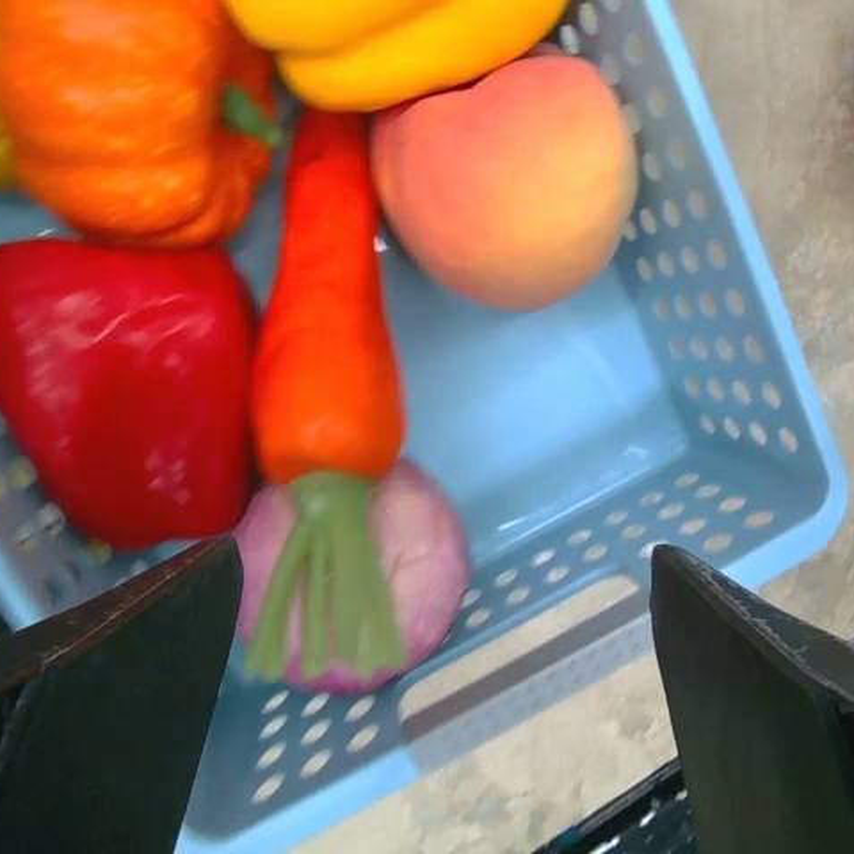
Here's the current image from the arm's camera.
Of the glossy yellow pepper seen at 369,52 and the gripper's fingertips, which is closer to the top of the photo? the glossy yellow pepper seen at 369,52
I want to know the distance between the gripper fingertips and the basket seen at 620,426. roughly 6.2 in
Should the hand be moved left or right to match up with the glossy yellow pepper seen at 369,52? left
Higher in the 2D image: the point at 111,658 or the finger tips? the finger tips
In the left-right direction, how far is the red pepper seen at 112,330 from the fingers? 3.4 in to the left
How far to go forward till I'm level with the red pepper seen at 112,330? roughly 2.6 in
